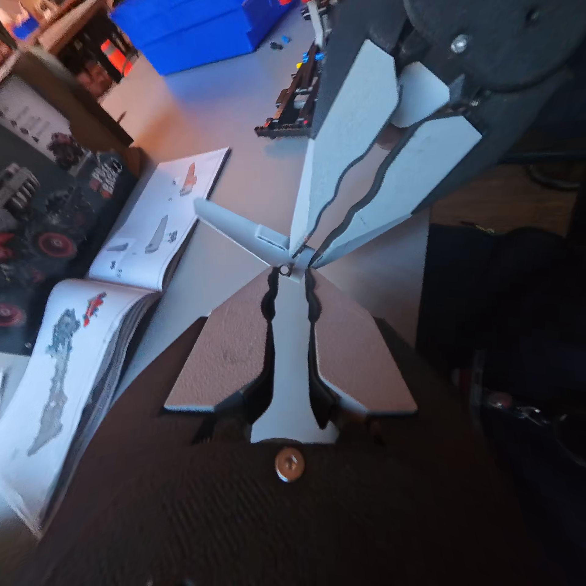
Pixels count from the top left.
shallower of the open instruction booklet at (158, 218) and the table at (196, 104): the open instruction booklet
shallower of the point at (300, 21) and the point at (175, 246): the point at (175, 246)
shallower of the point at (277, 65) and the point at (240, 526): the point at (240, 526)
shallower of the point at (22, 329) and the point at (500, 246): the point at (22, 329)
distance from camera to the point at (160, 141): 39.1cm
